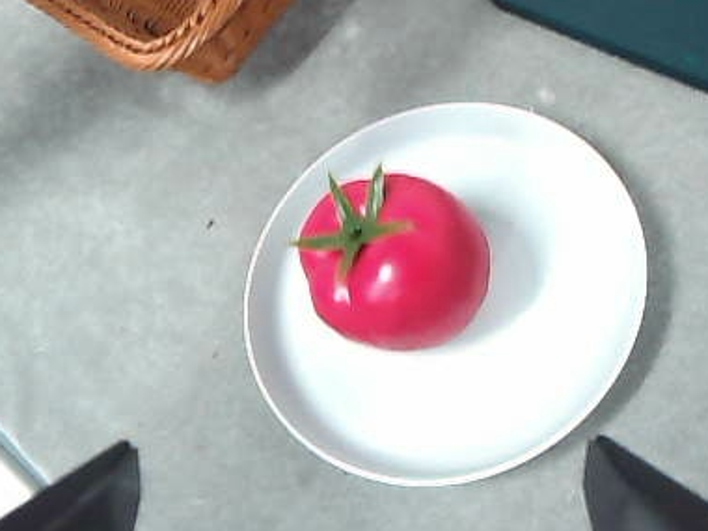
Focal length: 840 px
How much approach distance remains between the fingertips and the plate at pixel (461, 410)? Tell me briefly.
=> Approximately 21 centimetres.
How much approach distance remains between the fingertips and the tomato at pixel (394, 252)? Tell me briefly.
=> Approximately 21 centimetres.
Left or right: which way must the jaws travel to line up with the tomato at pixel (394, 252)? Tell me briefly.
=> Right, judging by the image.
